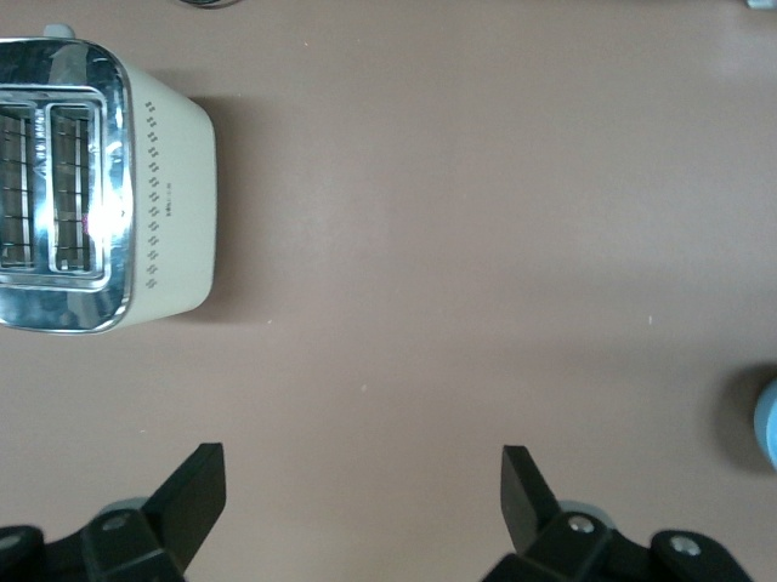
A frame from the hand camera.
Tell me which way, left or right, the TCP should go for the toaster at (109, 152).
Left.
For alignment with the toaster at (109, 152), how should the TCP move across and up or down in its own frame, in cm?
22.7 cm to the left, 16.3 cm up.
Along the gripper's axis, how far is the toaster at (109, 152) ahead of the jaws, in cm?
24.2 cm.
